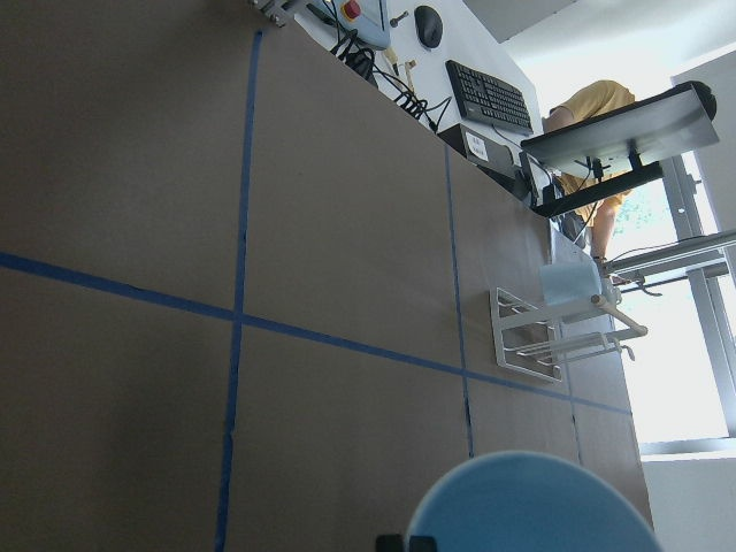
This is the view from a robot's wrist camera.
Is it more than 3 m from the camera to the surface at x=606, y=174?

No

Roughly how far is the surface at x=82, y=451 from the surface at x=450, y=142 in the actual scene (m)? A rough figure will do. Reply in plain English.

The Euclidean distance from the surface at x=82, y=451 to the surface at x=450, y=142 measures 0.90 m.

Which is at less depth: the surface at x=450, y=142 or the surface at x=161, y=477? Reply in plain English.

The surface at x=450, y=142 and the surface at x=161, y=477 differ in depth, and the closer of them is the surface at x=161, y=477.

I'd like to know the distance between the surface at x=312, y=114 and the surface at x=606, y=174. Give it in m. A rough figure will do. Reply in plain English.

Between the surface at x=312, y=114 and the surface at x=606, y=174, the distance is 0.99 m.

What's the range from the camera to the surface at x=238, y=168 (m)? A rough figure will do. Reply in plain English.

Seen from the camera, the surface at x=238, y=168 lies at a depth of 0.54 m.

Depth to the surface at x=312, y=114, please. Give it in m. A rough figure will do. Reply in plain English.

The camera is separated from the surface at x=312, y=114 by 0.65 m.

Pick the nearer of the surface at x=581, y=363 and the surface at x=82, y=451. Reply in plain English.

Of the surface at x=581, y=363 and the surface at x=82, y=451, the shallower in depth is the surface at x=82, y=451.

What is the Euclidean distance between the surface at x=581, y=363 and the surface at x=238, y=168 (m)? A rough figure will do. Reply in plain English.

The surface at x=581, y=363 and the surface at x=238, y=168 are 0.90 m apart.

